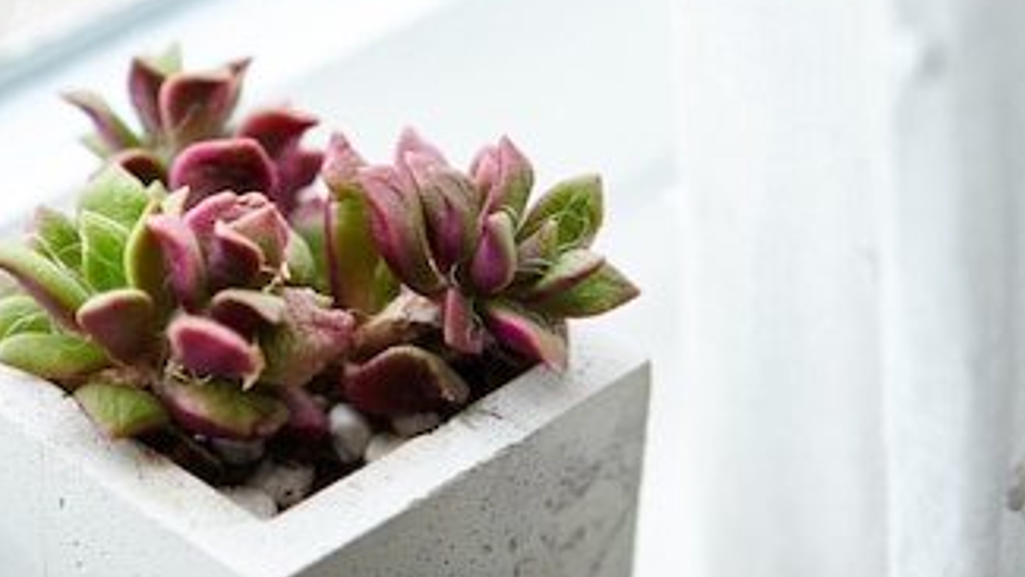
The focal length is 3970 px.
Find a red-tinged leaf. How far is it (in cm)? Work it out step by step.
Pixel: (222, 408)
Opposite edges: (162, 395), (282, 420)
Size in the image = √((282 − 162)² + (420 − 395)²) = 123 px
True size ≈ 1.7 cm
Distance = focal length × true size / size in the image = 3970 × 1.7 / 123 = 54.9 cm
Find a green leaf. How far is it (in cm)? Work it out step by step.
Pixel: (351, 247)
Opposite edges: (345, 184), (357, 310)
Size in the image = √((357 − 345)² + (310 − 184)²) = 127 px
True size ≈ 1.8 cm
Distance = focal length × true size / size in the image = 3970 × 1.8 / 127 = 56.3 cm
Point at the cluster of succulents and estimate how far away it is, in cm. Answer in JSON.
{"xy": [288, 282], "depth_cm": 56.6}
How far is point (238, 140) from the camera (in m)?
0.575
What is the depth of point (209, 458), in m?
0.567
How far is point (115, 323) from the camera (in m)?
0.546
